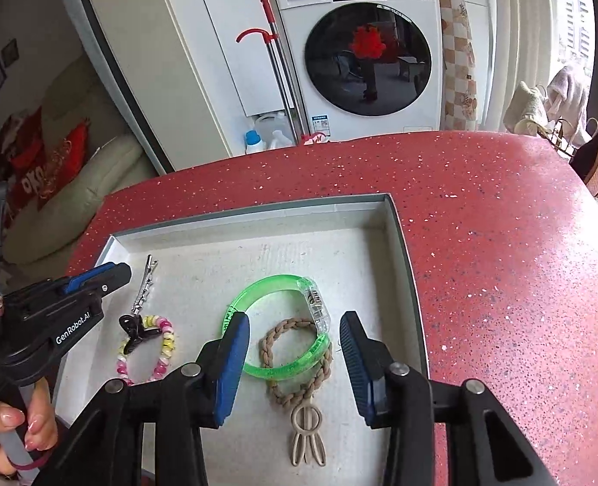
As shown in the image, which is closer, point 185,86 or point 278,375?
point 278,375

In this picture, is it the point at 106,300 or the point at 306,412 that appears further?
the point at 106,300

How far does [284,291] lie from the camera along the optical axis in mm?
198

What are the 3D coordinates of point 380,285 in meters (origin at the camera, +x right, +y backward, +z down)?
(0.059, -0.185, 0.030)

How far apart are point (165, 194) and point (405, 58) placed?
0.994 metres

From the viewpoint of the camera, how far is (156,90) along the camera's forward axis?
2.261ft

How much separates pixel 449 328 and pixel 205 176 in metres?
0.333

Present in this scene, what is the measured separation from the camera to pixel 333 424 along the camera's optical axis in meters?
0.131

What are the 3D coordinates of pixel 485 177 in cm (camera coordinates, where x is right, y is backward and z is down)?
(20.6, -23.5, -7.4)

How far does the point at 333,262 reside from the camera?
0.676ft

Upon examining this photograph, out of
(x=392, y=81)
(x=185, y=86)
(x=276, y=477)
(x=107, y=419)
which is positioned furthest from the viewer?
(x=392, y=81)

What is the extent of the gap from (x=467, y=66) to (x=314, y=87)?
0.691 meters

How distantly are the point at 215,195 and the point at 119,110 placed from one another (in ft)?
2.820

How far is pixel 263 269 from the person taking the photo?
216mm

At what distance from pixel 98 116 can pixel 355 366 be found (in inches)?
58.06

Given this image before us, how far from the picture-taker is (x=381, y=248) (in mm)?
204

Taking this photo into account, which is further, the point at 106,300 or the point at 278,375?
the point at 106,300

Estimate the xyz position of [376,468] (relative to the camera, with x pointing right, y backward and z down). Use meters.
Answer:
(0.047, -0.108, 0.130)

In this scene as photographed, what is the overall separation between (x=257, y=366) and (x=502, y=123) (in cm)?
118.1

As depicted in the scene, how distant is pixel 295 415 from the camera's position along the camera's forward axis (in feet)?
0.441

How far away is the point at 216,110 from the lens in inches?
31.57

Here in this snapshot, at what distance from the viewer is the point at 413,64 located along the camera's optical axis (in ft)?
2.632

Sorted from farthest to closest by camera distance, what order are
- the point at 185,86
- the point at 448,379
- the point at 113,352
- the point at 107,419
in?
the point at 185,86 > the point at 113,352 > the point at 448,379 > the point at 107,419
